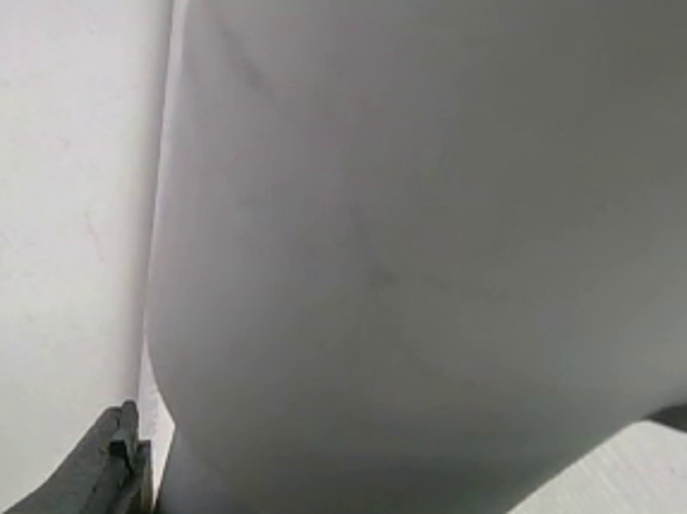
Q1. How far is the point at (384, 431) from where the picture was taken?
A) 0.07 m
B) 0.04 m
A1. A)

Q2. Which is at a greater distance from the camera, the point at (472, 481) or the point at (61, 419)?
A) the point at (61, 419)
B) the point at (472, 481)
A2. A)

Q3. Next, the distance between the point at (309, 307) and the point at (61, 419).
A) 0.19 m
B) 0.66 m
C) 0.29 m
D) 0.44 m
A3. C)

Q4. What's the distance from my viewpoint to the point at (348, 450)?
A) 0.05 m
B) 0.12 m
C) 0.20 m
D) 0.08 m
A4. D)

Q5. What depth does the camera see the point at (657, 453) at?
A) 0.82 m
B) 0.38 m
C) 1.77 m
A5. B)

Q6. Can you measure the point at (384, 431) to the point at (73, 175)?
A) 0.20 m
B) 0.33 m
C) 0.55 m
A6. B)

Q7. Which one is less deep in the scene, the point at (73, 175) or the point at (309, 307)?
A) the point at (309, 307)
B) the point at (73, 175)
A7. A)

